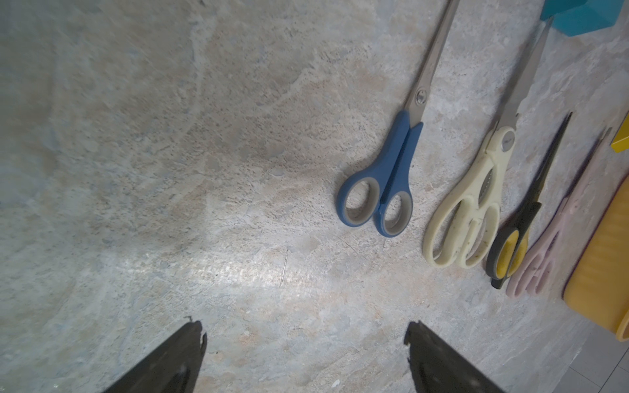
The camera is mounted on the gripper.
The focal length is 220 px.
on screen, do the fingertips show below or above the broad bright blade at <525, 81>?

In the camera image, the fingertips are below the broad bright blade at <525, 81>.

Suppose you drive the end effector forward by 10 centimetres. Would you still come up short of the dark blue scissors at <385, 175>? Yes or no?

No

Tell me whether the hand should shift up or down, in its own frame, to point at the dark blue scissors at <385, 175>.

For pointing at the dark blue scissors at <385, 175>, the required vertical shift in the end effector's frame is up.

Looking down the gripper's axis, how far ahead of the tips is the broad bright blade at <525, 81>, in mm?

134 millimetres from the fingertips.

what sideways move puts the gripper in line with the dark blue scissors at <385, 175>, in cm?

For the dark blue scissors at <385, 175>: 5.3 centimetres right.

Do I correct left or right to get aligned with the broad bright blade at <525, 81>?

Right, judging by the image.

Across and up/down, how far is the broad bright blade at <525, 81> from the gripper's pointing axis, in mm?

To center the broad bright blade at <525, 81> on the tool axis, the gripper moves 172 millimetres right and 92 millimetres up.

